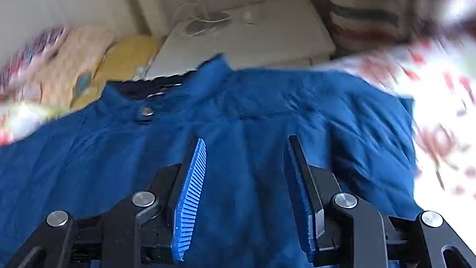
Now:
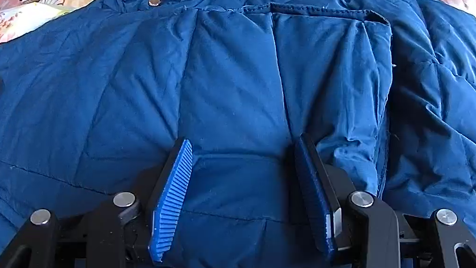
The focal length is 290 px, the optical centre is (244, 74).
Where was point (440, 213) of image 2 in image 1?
on the gripper
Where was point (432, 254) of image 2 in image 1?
on the gripper
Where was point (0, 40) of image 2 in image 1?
out of view
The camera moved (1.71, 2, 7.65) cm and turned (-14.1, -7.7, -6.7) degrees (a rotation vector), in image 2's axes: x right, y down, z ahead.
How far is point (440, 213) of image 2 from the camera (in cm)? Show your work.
Same point in image 1: it moves with the camera, so can't triangulate
Estimated depth ≈ 6.0 cm
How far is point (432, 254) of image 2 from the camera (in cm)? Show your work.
Same point in image 1: it moves with the camera, so can't triangulate
Estimated depth ≈ 5.1 cm
